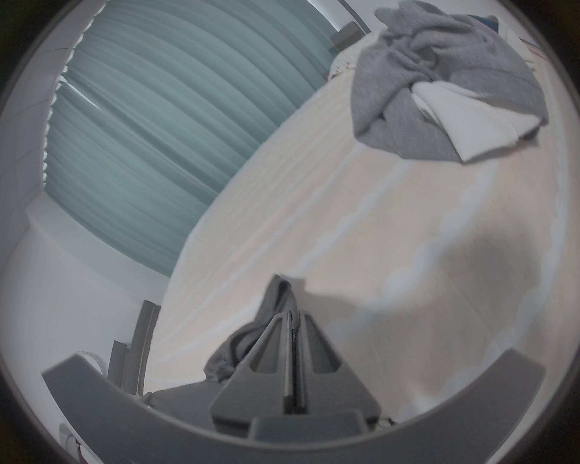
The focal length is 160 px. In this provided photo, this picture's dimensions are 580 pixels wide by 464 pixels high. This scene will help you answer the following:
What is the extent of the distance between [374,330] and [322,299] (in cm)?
5.0

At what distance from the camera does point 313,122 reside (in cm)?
40.0

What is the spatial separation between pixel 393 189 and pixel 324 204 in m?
0.080

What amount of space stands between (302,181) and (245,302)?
205 mm

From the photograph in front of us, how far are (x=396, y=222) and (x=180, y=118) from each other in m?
1.495

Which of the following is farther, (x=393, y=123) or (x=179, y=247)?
(x=179, y=247)

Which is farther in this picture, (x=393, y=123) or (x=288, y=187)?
(x=288, y=187)

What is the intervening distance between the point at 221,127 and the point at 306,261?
1.321 meters

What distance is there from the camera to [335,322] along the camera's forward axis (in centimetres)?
10.9

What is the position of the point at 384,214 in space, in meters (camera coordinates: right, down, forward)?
(0.083, -0.016, 0.124)

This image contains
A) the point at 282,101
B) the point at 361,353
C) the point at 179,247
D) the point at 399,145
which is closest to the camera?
the point at 361,353

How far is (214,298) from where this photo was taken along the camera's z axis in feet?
0.882

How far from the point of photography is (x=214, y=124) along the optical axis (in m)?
0.992

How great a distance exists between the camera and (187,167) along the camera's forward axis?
114.4cm

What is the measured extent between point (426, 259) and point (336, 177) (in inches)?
5.82

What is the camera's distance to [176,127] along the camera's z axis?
3.029 ft

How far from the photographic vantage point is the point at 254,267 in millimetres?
226

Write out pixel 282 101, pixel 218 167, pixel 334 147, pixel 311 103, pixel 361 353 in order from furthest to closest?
pixel 218 167, pixel 282 101, pixel 311 103, pixel 334 147, pixel 361 353

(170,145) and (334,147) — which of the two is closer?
(334,147)

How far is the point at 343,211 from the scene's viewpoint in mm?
160

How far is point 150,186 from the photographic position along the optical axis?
1158 mm

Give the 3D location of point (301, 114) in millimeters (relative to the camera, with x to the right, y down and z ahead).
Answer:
(53, -506, 578)

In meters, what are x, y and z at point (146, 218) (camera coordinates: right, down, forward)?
(-1.565, -0.151, 1.338)
